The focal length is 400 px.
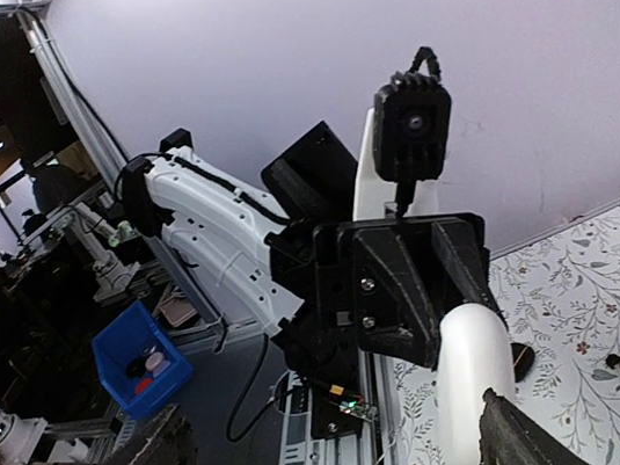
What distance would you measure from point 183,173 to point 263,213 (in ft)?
0.34

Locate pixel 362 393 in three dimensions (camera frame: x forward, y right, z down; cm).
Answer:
(50.3, 6.9, 21.9)

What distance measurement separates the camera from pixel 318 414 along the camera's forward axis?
502 mm

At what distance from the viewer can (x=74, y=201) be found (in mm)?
756

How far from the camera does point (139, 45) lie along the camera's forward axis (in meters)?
0.54

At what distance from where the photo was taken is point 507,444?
0.07m

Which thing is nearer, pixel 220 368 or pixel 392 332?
pixel 392 332

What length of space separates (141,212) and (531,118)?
1.958 ft

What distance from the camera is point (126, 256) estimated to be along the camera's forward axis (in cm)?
124.4

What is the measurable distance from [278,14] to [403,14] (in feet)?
0.59

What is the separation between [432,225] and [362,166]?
0.168 feet

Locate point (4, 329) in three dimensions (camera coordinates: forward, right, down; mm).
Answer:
(2289, -2291, 734)

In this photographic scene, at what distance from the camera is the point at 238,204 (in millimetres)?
377

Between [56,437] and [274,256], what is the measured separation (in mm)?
793

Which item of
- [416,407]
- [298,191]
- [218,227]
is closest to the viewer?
[298,191]

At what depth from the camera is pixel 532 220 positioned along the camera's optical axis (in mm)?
648

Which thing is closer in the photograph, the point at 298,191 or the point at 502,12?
the point at 298,191

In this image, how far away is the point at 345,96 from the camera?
566 mm

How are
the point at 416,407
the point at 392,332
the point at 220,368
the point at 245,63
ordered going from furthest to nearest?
the point at 220,368 > the point at 245,63 > the point at 416,407 > the point at 392,332

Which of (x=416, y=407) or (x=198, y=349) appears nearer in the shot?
(x=416, y=407)

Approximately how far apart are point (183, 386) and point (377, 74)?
0.64m

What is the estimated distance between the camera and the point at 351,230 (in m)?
0.20

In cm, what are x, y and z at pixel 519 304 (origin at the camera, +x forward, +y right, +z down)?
(50.4, 29.9, 10.5)
